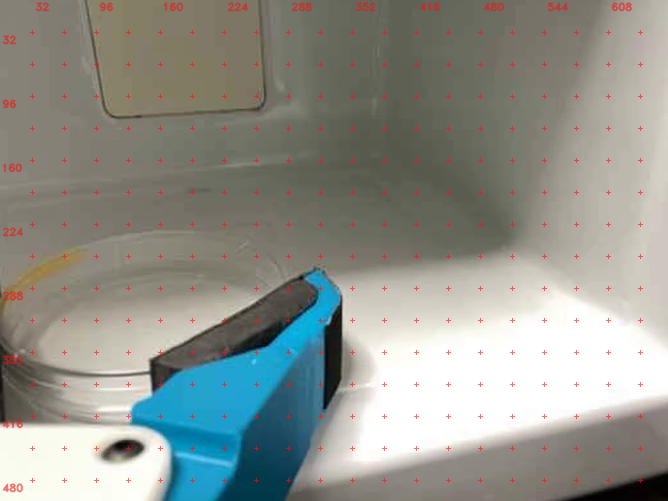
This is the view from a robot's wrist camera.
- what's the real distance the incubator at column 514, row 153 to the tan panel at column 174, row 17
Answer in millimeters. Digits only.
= 218
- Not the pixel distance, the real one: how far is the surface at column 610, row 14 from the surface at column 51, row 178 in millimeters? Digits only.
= 319
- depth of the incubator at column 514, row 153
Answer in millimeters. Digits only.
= 265
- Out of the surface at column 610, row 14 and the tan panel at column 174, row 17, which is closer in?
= surface at column 610, row 14
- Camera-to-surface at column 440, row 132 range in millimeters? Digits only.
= 334
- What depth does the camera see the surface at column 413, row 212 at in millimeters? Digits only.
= 302
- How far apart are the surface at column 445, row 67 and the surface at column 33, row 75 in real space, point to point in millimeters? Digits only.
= 240
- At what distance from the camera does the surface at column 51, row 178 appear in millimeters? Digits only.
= 362
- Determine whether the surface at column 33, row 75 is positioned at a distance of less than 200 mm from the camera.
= No
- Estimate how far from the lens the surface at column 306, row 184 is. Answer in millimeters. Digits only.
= 345
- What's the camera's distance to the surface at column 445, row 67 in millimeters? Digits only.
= 318
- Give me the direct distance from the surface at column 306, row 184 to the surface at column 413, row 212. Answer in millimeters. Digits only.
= 74
